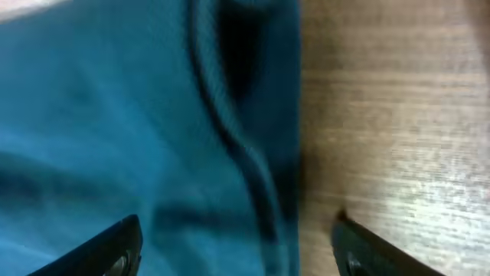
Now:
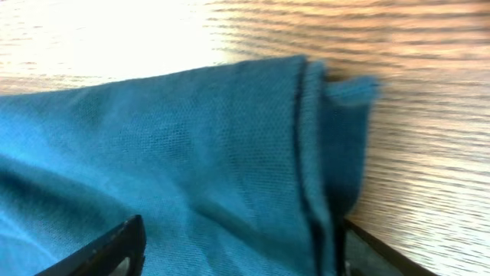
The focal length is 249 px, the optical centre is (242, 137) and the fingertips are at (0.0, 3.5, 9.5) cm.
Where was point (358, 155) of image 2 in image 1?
[295, 75]
